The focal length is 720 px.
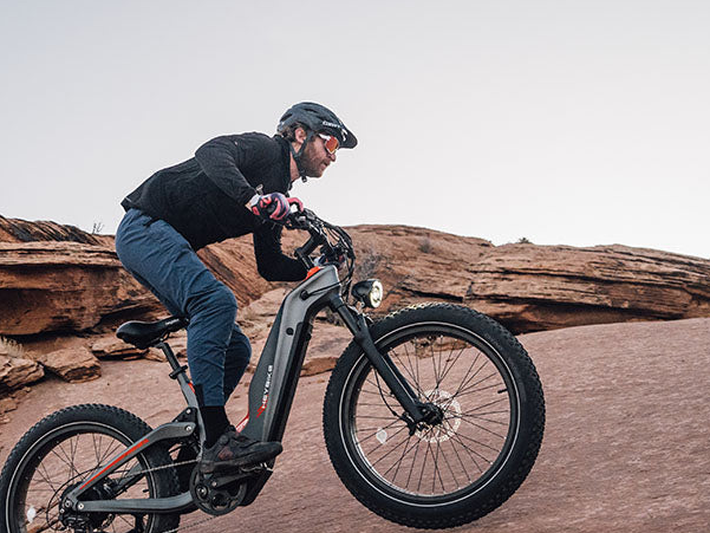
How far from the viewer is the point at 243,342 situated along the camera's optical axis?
14.6 feet

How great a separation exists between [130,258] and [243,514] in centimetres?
185

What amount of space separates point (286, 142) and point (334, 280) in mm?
1100

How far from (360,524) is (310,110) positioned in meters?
2.49

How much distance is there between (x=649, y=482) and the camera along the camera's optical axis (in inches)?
139

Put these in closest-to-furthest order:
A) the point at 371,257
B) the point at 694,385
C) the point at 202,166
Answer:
the point at 202,166
the point at 694,385
the point at 371,257

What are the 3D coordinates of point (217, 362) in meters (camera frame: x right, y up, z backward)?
(-0.75, -0.53, -3.95)

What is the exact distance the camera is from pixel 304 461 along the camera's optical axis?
568cm

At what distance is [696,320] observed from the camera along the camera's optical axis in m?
8.93

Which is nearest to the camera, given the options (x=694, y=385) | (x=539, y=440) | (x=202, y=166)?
(x=539, y=440)

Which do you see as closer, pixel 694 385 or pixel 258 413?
pixel 258 413

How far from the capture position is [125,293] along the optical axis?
17508 mm

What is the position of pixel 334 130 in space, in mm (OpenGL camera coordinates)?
(-121, 842, -4503)

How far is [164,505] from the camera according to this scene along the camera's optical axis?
154 inches

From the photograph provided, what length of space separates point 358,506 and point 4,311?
14.1 meters

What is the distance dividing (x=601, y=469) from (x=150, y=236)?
2.90 metres

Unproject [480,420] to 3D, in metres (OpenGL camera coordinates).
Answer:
(0.95, -1.16, -5.33)

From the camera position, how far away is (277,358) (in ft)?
12.9

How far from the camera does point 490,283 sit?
15.5 m

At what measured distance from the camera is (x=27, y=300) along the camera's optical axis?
16158mm

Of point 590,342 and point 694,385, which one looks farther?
point 590,342

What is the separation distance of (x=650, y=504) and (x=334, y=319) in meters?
1.80
